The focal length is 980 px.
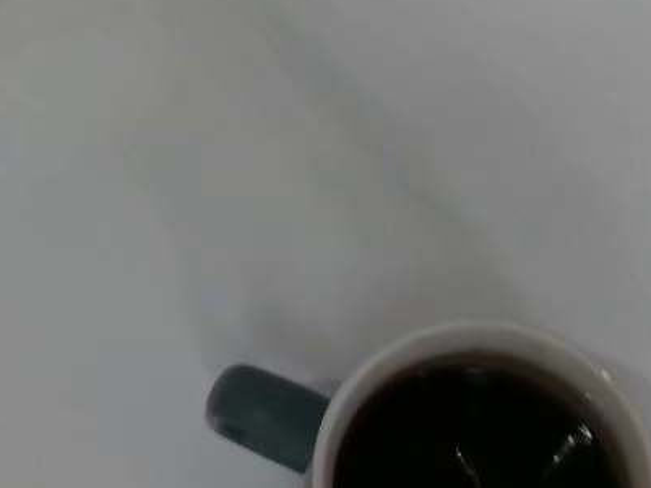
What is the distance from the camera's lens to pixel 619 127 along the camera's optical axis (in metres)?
0.349

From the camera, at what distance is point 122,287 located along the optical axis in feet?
1.103

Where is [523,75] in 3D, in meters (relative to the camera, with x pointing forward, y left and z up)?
(0.359, -0.072, 0.062)

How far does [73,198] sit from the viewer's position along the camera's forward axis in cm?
35.0

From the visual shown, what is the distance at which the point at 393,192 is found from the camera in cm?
34.4

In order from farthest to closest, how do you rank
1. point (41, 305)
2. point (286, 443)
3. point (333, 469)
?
point (41, 305)
point (286, 443)
point (333, 469)

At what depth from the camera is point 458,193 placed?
0.343m

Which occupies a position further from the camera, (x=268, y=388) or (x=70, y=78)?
(x=70, y=78)

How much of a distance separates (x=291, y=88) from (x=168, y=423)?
13.0 cm

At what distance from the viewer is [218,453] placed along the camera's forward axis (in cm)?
31.3

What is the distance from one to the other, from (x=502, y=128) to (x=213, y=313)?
12.2cm

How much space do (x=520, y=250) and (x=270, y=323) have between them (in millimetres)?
88

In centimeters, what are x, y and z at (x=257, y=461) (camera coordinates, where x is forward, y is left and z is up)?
(31.2, 2.1, -6.9)

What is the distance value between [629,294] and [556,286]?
0.92 inches

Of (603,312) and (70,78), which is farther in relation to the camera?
(70,78)

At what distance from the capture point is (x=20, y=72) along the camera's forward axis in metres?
0.372

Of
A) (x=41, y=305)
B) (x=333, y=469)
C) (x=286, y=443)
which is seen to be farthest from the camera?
(x=41, y=305)

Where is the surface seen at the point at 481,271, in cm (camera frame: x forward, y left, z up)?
(33.1, -5.2, -0.9)

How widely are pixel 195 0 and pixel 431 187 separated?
12.0 cm

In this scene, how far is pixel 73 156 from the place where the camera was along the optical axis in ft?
1.170

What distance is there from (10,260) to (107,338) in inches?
1.83

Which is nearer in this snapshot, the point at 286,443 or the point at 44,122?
the point at 286,443

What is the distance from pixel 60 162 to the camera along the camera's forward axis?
356 mm
